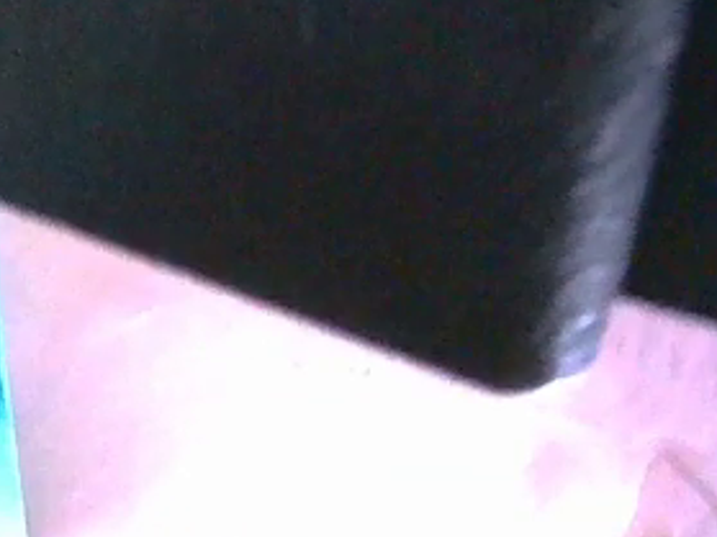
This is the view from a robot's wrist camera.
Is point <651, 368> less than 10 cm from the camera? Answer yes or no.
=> no
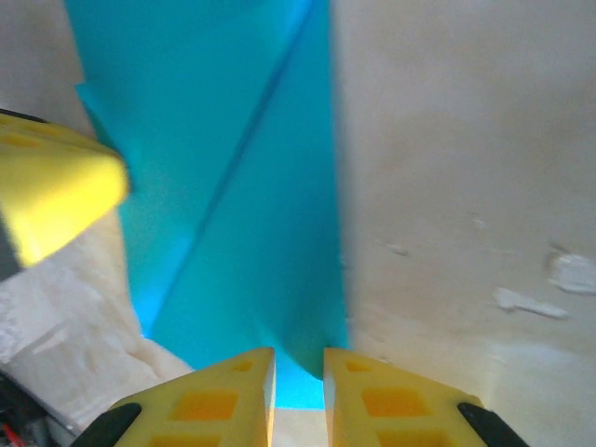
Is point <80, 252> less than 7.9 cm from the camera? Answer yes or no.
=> no
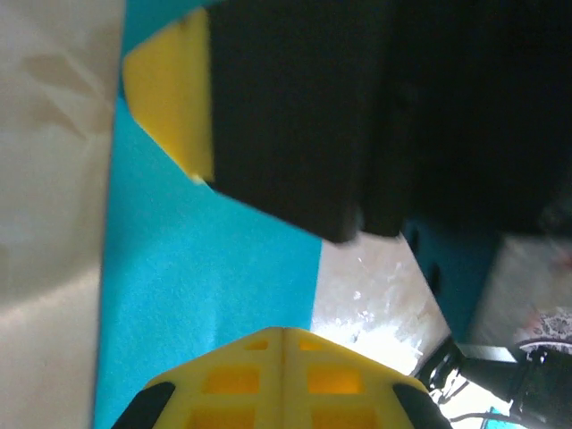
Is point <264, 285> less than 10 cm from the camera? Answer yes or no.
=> no
